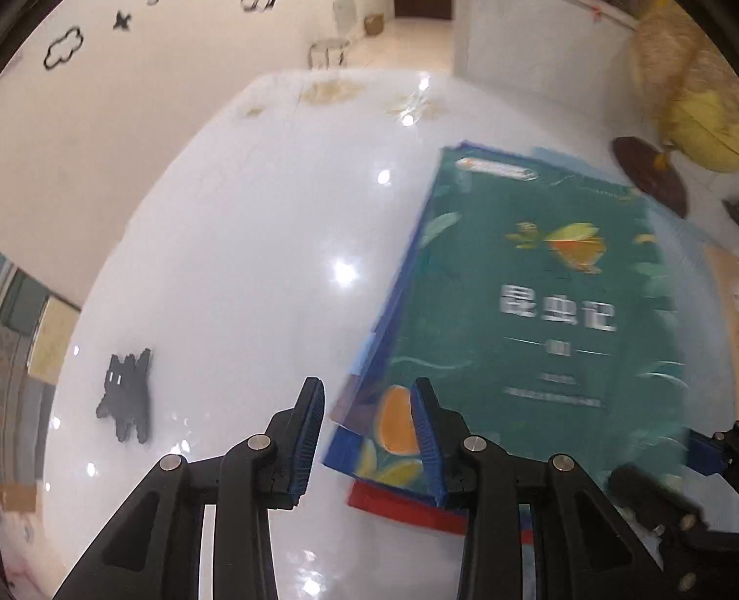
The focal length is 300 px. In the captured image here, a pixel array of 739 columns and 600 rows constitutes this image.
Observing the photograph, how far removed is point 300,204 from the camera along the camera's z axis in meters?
0.206

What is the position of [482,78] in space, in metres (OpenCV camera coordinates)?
(0.147, -0.287, 0.294)

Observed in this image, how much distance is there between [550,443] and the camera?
102mm

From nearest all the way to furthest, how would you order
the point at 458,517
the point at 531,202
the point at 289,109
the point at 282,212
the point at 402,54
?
the point at 458,517, the point at 531,202, the point at 282,212, the point at 289,109, the point at 402,54

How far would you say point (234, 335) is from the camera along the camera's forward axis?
166 mm

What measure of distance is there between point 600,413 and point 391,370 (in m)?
0.102

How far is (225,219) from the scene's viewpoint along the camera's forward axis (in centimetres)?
20.8

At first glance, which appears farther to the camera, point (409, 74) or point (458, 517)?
point (409, 74)

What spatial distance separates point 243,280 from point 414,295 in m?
0.110

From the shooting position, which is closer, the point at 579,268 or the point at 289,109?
the point at 579,268

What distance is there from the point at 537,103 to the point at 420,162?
0.221 m

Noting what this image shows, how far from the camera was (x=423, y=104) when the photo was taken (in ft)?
0.860

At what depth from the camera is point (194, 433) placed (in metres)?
0.140

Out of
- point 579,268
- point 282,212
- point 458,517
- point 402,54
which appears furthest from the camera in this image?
point 402,54

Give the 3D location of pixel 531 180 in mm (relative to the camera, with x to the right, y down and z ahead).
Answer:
(102, -76, 161)

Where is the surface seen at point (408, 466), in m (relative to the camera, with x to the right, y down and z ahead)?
(0.016, 0.066, 0.107)

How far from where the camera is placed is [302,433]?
0.272 ft

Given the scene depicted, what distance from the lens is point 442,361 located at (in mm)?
124

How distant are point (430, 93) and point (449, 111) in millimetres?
47

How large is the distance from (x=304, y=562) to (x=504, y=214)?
0.214 metres

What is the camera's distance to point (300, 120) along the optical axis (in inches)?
10.31

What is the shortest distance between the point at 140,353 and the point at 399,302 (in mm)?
178

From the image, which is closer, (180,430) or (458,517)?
(458,517)
